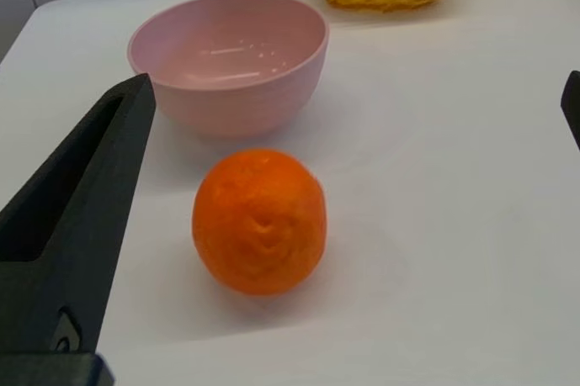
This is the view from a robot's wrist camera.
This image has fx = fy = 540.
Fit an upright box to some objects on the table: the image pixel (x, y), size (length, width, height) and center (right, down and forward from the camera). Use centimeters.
- orange fruit: [259, 223]; [6.8, 5.3, 7.3]; [-1.4, 2.5, 30.5] cm

